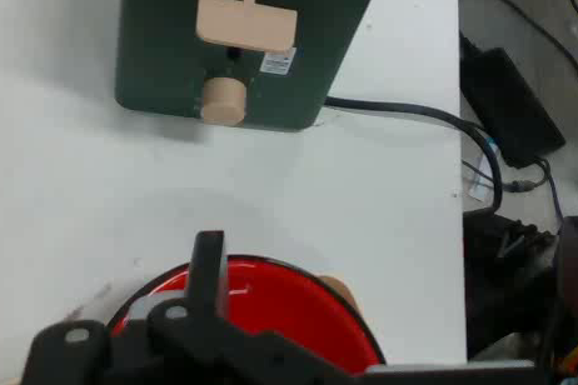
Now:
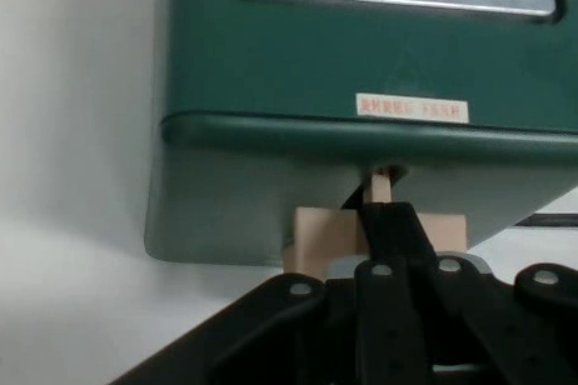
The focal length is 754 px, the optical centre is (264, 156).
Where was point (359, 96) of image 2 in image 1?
out of view
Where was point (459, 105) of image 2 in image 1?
out of view
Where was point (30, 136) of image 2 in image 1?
[43, 28]
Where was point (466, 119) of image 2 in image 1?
out of view
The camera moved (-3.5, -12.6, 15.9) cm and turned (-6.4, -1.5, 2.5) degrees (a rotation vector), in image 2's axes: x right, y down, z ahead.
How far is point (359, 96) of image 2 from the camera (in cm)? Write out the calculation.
In image 1: out of view, so can't triangulate
Depth ≈ 18.7 cm
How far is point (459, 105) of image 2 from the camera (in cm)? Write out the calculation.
In image 1: out of view, so can't triangulate
Depth ≈ 19.1 cm
